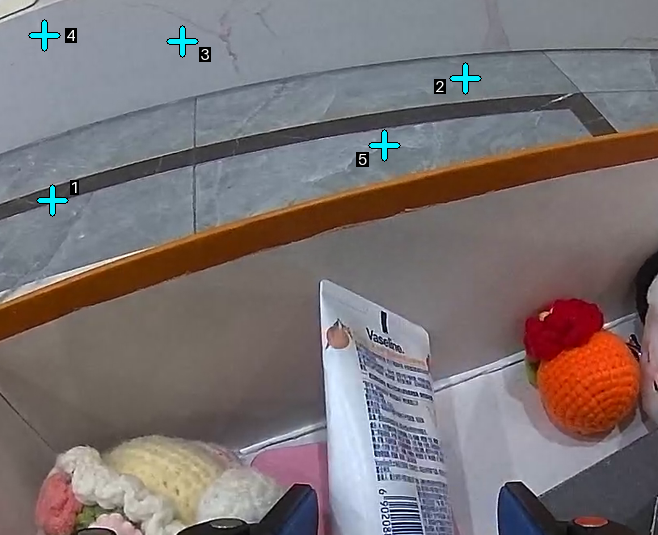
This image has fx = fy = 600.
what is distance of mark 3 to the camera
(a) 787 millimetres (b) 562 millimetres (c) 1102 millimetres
(c)
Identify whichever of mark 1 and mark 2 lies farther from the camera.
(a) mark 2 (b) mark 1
(a)
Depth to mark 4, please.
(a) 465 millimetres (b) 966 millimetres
(b)
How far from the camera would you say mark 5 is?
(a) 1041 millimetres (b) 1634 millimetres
(a)
